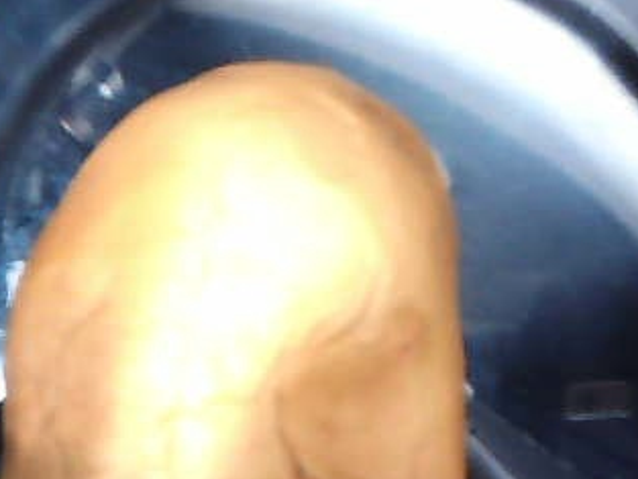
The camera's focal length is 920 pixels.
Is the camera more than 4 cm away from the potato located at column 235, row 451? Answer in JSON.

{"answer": true}

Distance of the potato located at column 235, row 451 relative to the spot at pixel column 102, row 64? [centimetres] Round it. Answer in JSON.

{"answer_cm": 11}

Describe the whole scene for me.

A rounded, tan object with a few creases is seen very close up and lit strongly from the front. Behind it is a dark, bluish surface with a pale, shiny curved band along the upper right. The picture is blurry, so fine details are hard to make out.

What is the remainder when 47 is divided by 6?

The remainder is 5.

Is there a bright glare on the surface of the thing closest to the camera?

Yes, there is.

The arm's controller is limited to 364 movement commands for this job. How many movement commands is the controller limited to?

The controller is limited to 364 movement commands.

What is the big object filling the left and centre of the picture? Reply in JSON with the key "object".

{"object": "smooth, rounded tan item, possibly a potato"}

